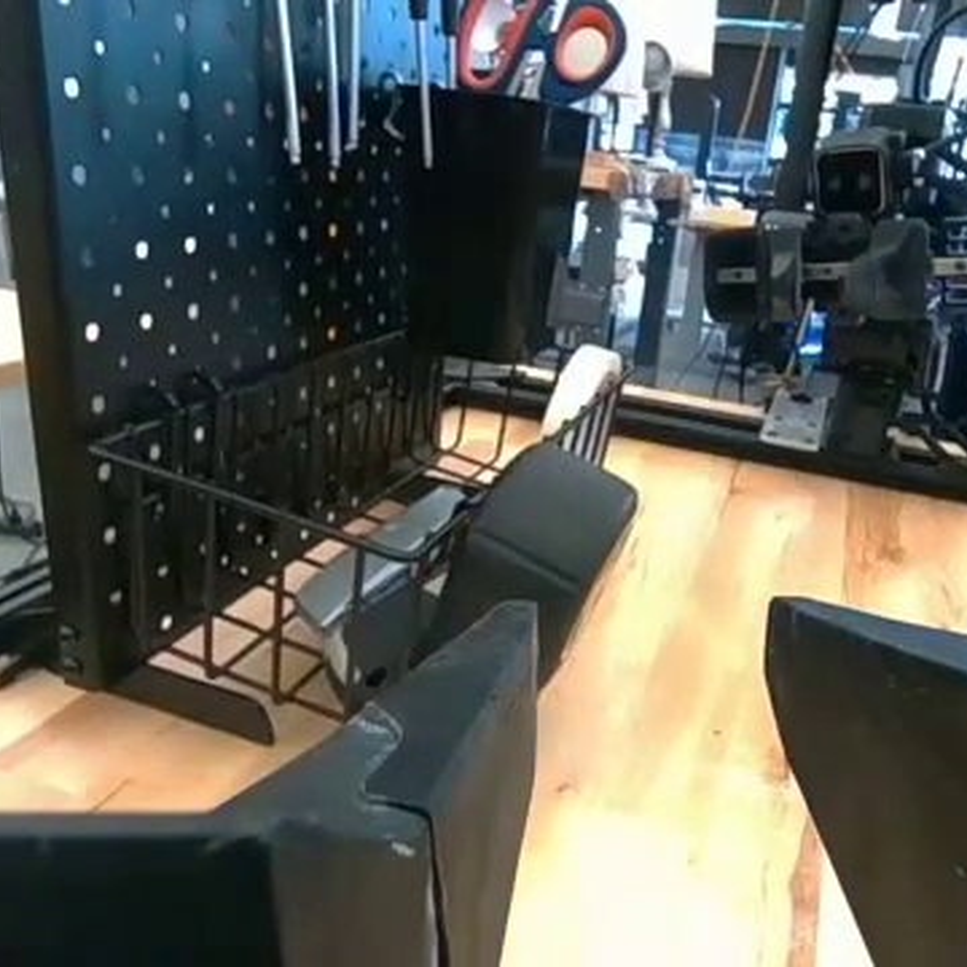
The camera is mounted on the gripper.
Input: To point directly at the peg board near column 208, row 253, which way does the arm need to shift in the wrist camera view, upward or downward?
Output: up
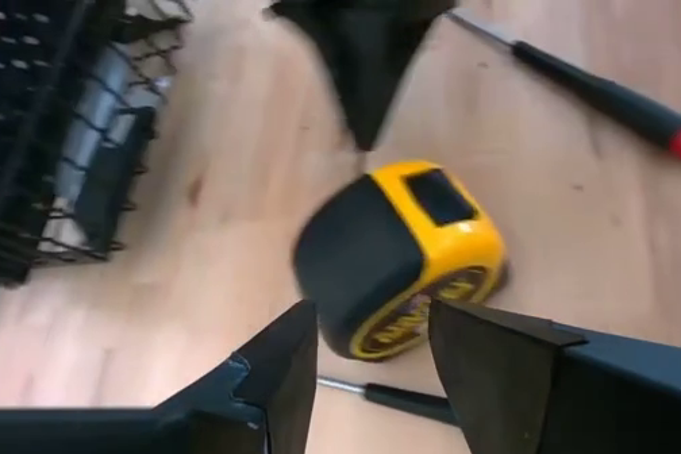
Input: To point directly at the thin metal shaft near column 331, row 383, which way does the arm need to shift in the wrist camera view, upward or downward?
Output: down
